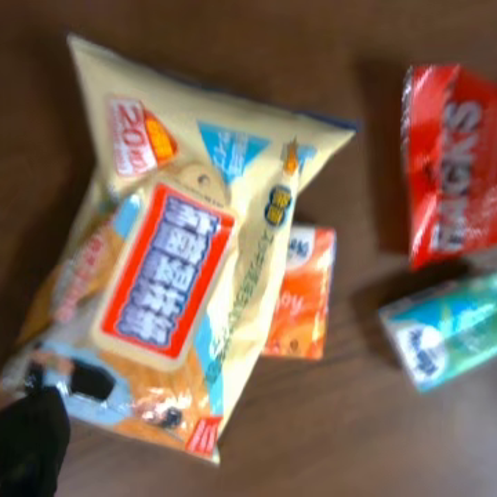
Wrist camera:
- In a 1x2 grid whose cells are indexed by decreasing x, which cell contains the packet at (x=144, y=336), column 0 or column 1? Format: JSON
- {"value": "column 1"}
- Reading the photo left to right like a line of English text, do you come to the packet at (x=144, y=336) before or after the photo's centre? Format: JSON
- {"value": "before"}
